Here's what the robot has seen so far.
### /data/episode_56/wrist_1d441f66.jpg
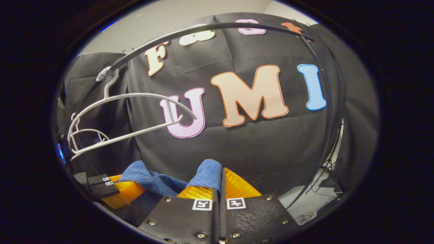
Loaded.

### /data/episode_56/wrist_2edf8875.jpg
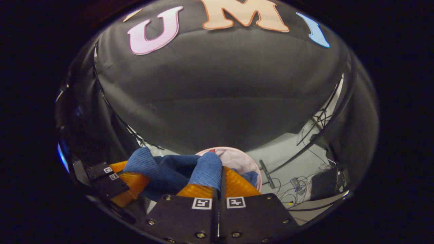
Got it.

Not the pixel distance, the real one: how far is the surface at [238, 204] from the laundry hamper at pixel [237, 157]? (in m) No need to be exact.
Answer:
~0.54 metres
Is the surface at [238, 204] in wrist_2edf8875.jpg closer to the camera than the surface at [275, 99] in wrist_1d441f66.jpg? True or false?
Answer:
true
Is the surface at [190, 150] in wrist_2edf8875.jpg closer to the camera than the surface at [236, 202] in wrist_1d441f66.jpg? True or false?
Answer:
false
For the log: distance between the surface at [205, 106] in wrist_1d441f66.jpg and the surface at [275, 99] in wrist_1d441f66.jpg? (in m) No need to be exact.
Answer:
~0.38 metres
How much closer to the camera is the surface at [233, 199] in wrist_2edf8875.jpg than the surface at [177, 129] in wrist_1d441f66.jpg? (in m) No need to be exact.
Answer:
0.58 metres
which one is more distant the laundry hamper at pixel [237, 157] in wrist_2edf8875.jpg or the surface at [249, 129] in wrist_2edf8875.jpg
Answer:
the surface at [249, 129] in wrist_2edf8875.jpg
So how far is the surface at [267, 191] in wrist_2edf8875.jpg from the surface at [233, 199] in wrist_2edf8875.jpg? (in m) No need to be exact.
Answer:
~0.94 metres
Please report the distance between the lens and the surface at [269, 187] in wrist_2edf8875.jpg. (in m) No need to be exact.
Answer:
~0.71 metres
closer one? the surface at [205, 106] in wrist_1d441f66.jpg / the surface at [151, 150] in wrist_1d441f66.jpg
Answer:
the surface at [205, 106] in wrist_1d441f66.jpg
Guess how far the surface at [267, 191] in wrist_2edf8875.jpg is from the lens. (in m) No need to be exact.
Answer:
~0.68 metres
